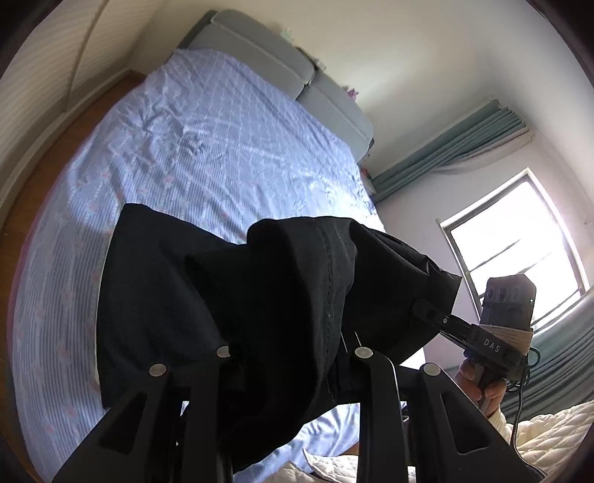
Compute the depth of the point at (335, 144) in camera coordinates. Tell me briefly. Estimated at 1.57 metres.
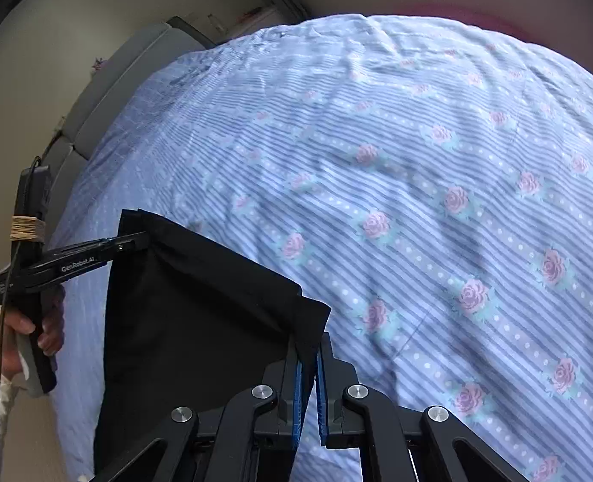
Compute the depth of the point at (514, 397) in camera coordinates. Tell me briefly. Estimated at 0.09 metres.
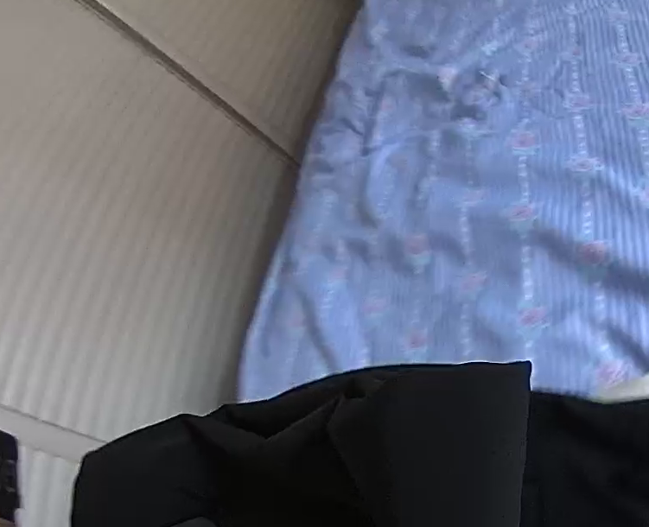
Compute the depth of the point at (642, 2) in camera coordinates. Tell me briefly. Estimated at 0.45 metres.
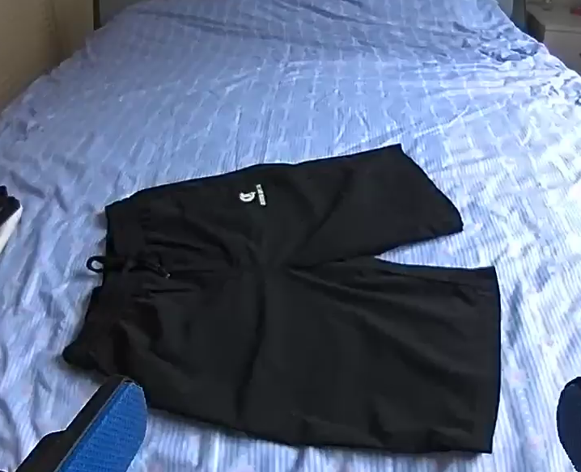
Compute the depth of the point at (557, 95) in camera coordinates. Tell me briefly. Estimated at 1.07 metres.
